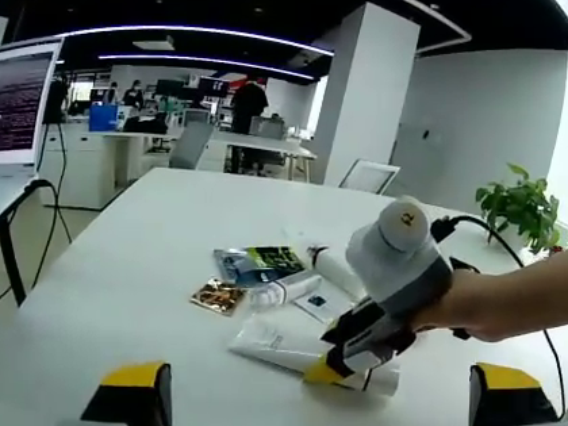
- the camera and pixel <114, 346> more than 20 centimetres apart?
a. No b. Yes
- b.
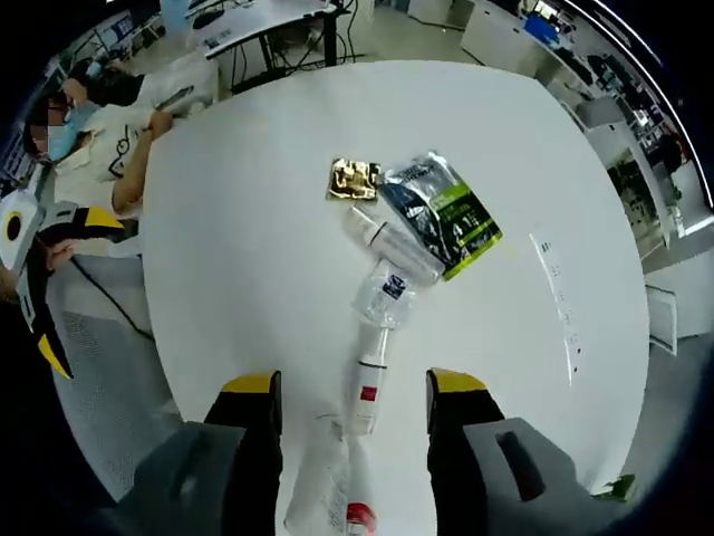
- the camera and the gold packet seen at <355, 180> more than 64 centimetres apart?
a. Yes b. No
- b.
